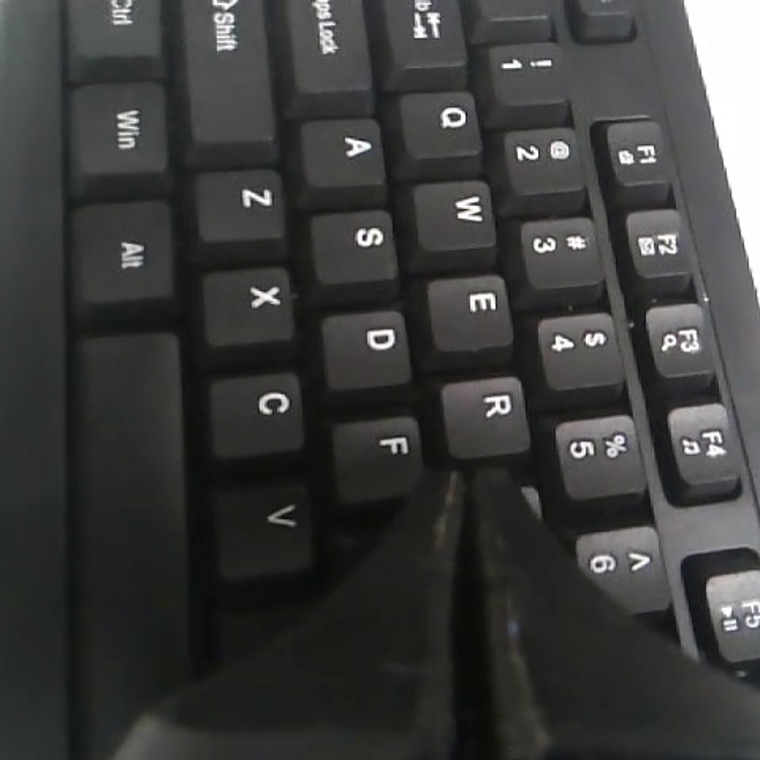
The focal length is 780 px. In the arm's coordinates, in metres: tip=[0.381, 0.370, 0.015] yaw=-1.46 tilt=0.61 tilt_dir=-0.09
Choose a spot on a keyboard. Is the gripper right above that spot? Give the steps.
Keyboard: pixel (315, 254)
Spot straight below the gripper: (459, 566)
Offset right in the picture: about -0.026 m
Offset up in the picture: about 0.052 m
Picture right, in the arm's axes = (cos(yaw), sin(yaw)) = (cos(-1.46), sin(-1.46)) = (0.111, -0.994)
Picture up, in the arm's axes = (-sin(yaw), cos(yaw)) = (0.994, 0.111)
Move = offset right * picture right + offset up * picture up = -0.026 * (0.111, -0.994) + 0.052 * (0.994, 0.111) = (0.049, 0.032) m
Goal = tip + move = (0.381, 0.370) + (0.049, 0.032) = (0.430, 0.402) m
Length of the move = sqrt(0.049^2 + 0.032^2) = 0.059 m
Lined up (within 0.02 m)? 0.059 >= 0.02, so no
